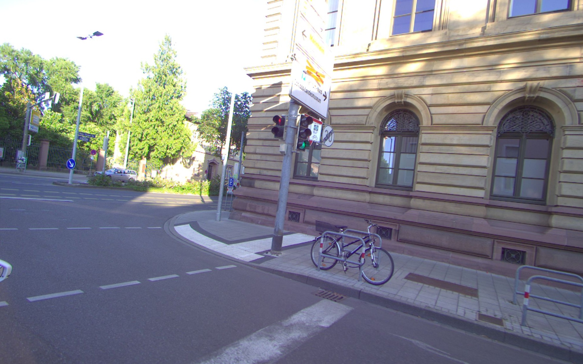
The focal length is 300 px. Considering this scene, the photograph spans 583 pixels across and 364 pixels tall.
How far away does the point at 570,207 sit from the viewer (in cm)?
686

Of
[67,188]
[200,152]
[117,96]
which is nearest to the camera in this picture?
[67,188]

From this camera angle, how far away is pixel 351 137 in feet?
31.4

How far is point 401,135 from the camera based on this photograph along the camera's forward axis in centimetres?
940

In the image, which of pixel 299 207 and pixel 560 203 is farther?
pixel 299 207

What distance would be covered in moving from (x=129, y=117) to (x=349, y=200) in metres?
39.1

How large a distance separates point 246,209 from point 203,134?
1745 centimetres

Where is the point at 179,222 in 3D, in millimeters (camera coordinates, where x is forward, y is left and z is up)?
(10291, 3891, -1076)

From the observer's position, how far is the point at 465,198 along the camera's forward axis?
7.83 m

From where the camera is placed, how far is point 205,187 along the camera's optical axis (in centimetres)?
2679

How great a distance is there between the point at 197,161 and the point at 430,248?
1812 inches

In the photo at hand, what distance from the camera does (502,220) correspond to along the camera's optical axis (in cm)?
774

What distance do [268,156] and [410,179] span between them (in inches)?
201

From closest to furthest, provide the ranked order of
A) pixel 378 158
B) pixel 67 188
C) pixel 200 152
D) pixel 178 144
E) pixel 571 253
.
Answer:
pixel 571 253 → pixel 378 158 → pixel 67 188 → pixel 178 144 → pixel 200 152

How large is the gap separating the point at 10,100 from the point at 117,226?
33.8 metres

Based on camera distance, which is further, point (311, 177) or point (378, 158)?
point (311, 177)

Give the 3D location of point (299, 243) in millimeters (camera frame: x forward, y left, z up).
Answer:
(8674, -201, -1478)

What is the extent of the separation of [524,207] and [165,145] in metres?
39.8

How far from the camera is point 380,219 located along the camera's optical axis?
8909 mm

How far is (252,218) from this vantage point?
11.2 metres

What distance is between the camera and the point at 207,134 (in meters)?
27.2

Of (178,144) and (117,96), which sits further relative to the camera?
(117,96)

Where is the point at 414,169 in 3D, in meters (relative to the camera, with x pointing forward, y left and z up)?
(9.19, -3.72, 0.61)
